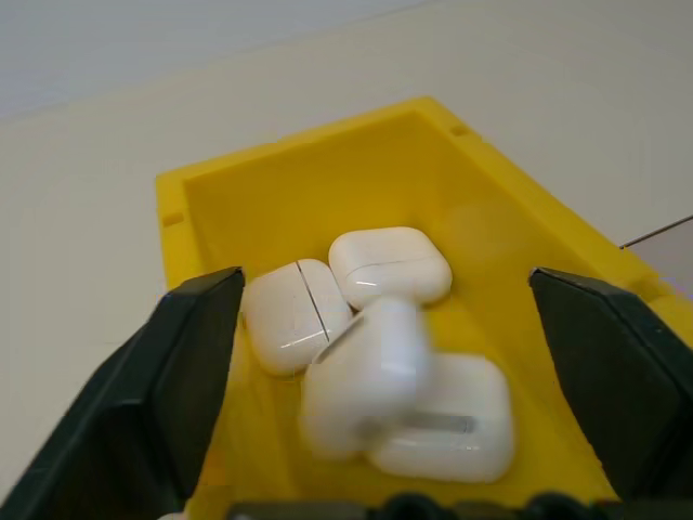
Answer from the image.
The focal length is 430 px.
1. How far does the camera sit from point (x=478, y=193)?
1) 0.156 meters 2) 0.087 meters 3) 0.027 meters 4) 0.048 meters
1
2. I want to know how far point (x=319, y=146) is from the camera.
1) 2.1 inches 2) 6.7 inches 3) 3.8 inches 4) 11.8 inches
2
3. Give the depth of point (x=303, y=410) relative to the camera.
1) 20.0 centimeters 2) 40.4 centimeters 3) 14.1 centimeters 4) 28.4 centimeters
3
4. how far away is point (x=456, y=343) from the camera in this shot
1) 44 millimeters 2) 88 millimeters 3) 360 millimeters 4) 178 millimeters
4
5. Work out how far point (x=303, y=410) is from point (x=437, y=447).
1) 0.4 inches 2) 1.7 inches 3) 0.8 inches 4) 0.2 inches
2
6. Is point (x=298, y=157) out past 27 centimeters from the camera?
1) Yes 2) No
2
